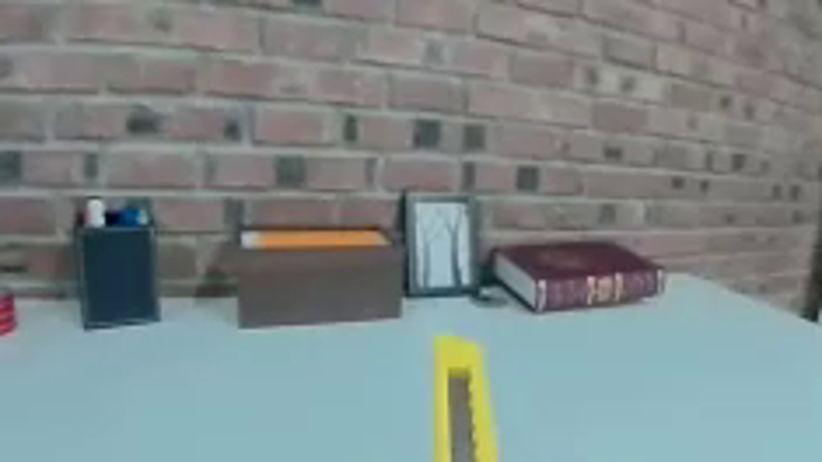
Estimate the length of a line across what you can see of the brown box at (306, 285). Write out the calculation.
Physical span ≈ 19.0 cm
Edges: (240, 289), (400, 281)
Apparent span = √((400 - 240)² + (289 - 281)²) = 160 px
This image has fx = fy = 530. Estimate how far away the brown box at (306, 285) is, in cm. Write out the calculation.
Distance = focal length × physical span / apparent span = 530 × 19.0 / 160 = 62.9 cm
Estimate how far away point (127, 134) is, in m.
0.585
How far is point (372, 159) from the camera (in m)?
0.733
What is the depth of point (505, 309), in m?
0.726
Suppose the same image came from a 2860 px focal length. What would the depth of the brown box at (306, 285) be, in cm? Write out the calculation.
Distance = focal length × physical span / apparent span = 2860 × 19.0 / 160 = 339.6 cm
